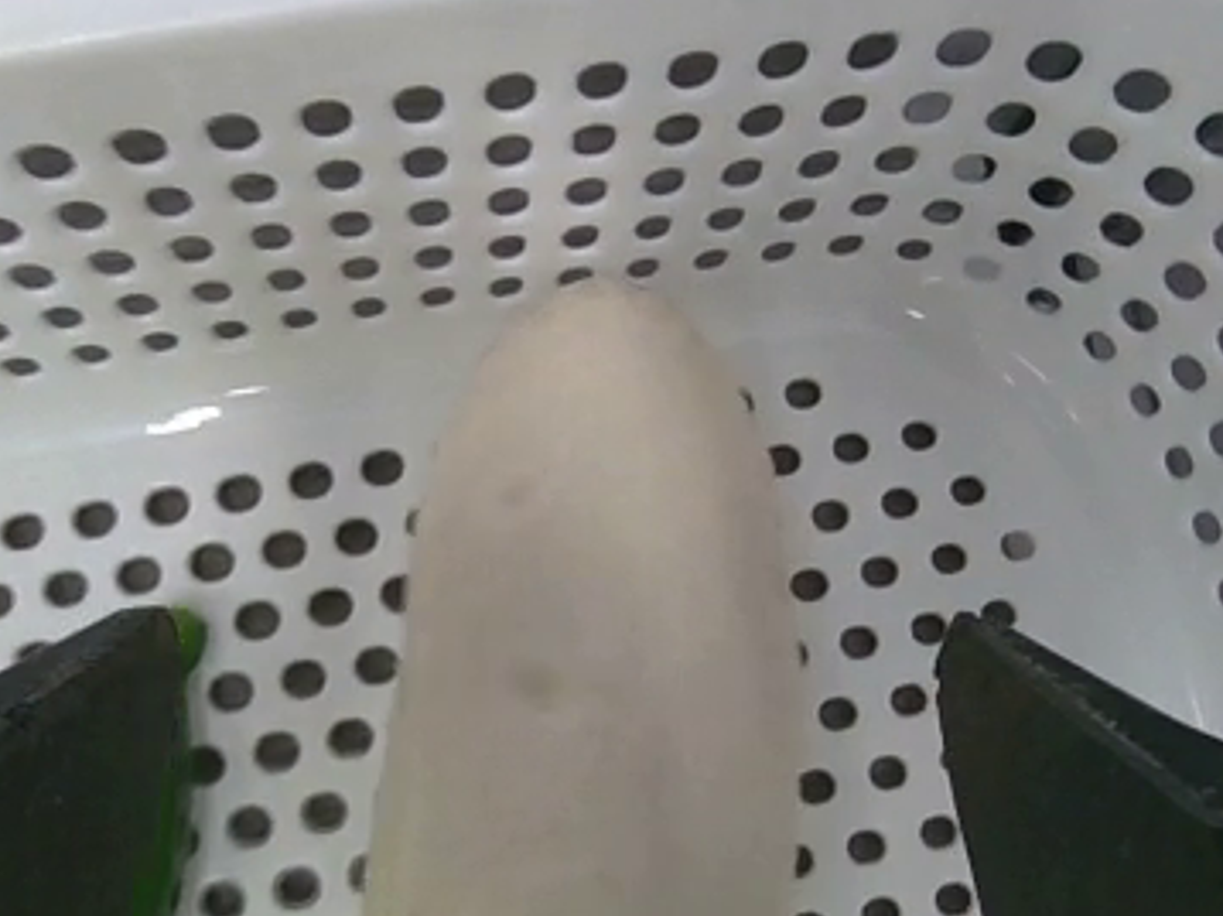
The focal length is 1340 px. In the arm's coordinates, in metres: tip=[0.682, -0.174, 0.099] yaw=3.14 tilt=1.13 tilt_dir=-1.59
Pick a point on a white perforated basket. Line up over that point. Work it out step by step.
White perforated basket: pixel (1166, 309)
Where the gripper would land: (546, 681)
Offset right in the image ≈ 0.090 m
Offset up in the image ≈ 0.054 m
Image right, in the arm's axes = (cos(yaw), sin(yaw)) = (cos(3.14), sin(3.14)) = (-1.000, 0.002)
Image up, in the arm's axes = (-sin(yaw), cos(yaw)) = (-0.002, -1.000)
Move = offset right * image right + offset up * image up = 0.090 * (-1.000, 0.002) + 0.054 * (-0.002, -1.000) = (-0.090, -0.054) m
Target = tip + move = (0.682, -0.174) + (-0.090, -0.054) = (0.592, -0.228) m
Length of the move = sqrt((-0.090)^2 + (-0.054)^2) = 0.105 m
Lined up before the move (within 0.02 m)? 0.105 >= 0.02, so no
